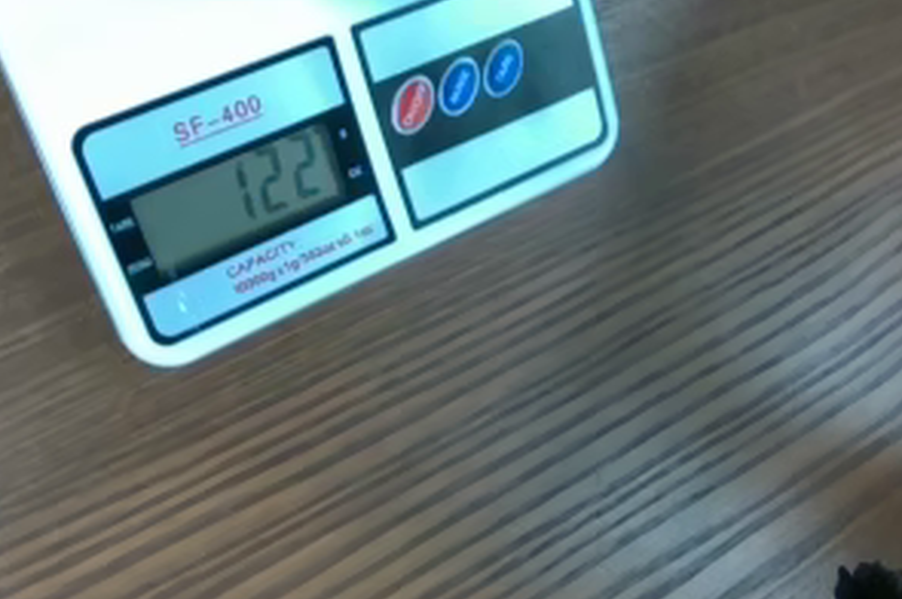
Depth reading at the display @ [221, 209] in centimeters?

Approximately 24.0 centimetres.

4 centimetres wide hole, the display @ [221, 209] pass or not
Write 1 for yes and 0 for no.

1

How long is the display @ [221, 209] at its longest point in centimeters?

Approximately 5.0 centimetres.

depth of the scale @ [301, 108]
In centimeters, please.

Approximately 24.4 centimetres.

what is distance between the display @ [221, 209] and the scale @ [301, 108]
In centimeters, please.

Approximately 3.1 centimetres.

